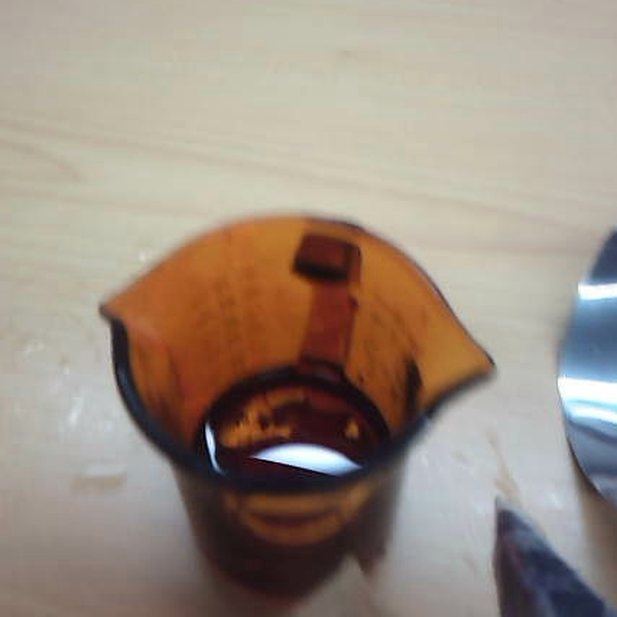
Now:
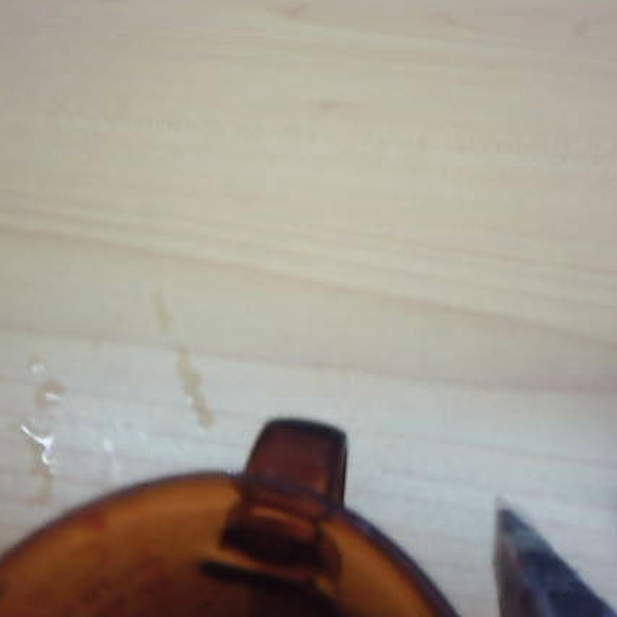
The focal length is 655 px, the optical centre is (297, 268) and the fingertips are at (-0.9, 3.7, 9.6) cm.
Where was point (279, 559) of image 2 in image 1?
[327, 276]
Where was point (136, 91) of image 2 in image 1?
[191, 40]
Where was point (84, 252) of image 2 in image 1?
[160, 156]
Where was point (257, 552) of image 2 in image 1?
[314, 272]
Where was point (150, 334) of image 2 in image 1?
[216, 211]
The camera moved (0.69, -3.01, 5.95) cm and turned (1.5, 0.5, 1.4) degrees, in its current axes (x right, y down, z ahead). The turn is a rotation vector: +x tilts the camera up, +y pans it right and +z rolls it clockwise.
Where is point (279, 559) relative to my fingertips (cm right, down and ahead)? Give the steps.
Match in image 1: (327, 276)
Lens distortion: small
With the camera's turn undone = (327, 276) rotated by (-1.5, -0.5, -1.4) degrees = (322, 292)
Shift in y = 292 - 559 = -267 px
Pixels from centre = 292 - 268 = 24 px
Depth = (focal length · move down - pixels from centre · move ahead) / shift = (655 · (-3.01) - 24 · 5.95) / (-267) = (-1971.55 - 142.8) / (-267) = -2114.35 / (-267) = 7.9 cm
Right of the camera = (x - centre x) · depth / focal length = (279 - 297) · 7.9 / 655 = -0.2 cm
Down from the camera = (y - centre y) · depth / focal length = (559 - 268) · 7.9 / 655 = 3.5 cm
Offset = (right, down, depth) - fingertips = (-0.2, 3.5, 7.9) - (-0.9, 3.7, 9.6) = (0.7, -0.2, -1.7) cm
Between the fingers? maybe
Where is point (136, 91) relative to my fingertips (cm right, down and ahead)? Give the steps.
Match in image 1: (191, 40)
Lens distortion: small
With the camera's turn undone = (191, 40) rotated by (-1.5, -0.5, -1.4) degrees = (181, 61)
Shift in x = 181 - 136 = 45 px
Pixels from centre = 181 - 297 = -116 px
Depth = (focal length · move right - pixels from centre · move ahead) / shift = (655 · 0.69 - (-116) · 5.95) / 45 = (451.95 - (-690.2)) / 45 = 1142.15 / 45 = 25.4 cm
Right of the camera = (x - centre x) · depth / focal length = (136 - 297) · 25.4 / 655 = -6.2 cm
Down from the camera = (y - centre y) · depth / focal length = (91 - 268) · 25.4 / 655 = -6.9 cm
Offset = (right, down, depth) - fingertips = (-6.2, -6.9, 25.4) - (-0.9, 3.7, 9.6) = (-5.3, -10.6, 15.8) cm
Between the fingers? no
